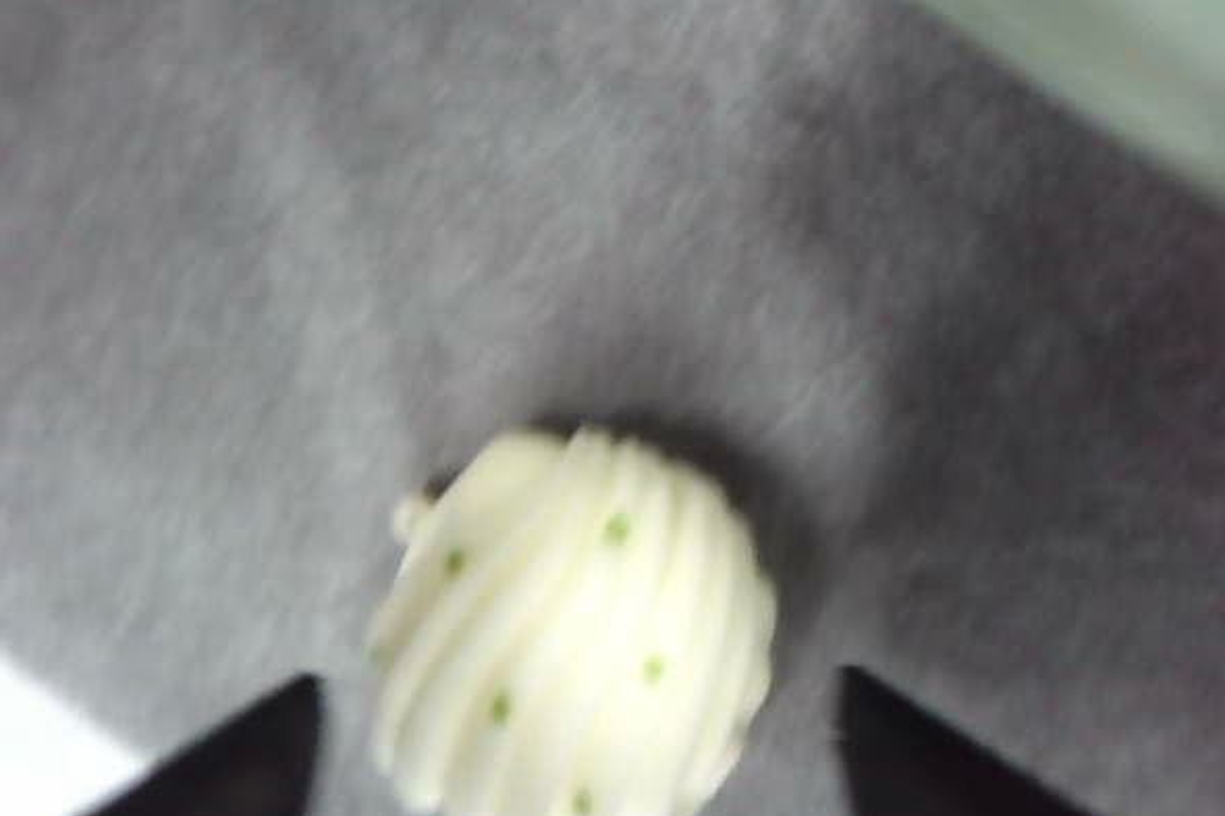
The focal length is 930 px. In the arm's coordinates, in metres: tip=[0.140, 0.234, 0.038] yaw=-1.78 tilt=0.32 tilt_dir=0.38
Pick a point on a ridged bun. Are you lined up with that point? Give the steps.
Ridged bun: pixel (572, 648)
Going straight down, the gripper lands at: (584, 701)
Offset right in the image ≈ 0.001 m
Offset up in the image ≈ 0.010 m
Image right, in the arm's axes = (cos(yaw), sin(yaw)) = (cos(-1.78), sin(-1.78)) = (-0.208, -0.978)
Image up, in the arm's axes = (-sin(yaw), cos(yaw)) = (0.978, -0.208)
Move = offset right · image right + offset up · image up = 0.001 · (-0.208, -0.978) + 0.010 · (0.978, -0.208) = (0.010, -0.003) m
Goal = tip + move = (0.140, 0.234) + (0.010, -0.003) = (0.150, 0.231) m
Length of the move = √(0.010² + (-0.003)²) = 0.010 m
Lined up (within 0.02 m)? 0.010 < 0.02, so yes
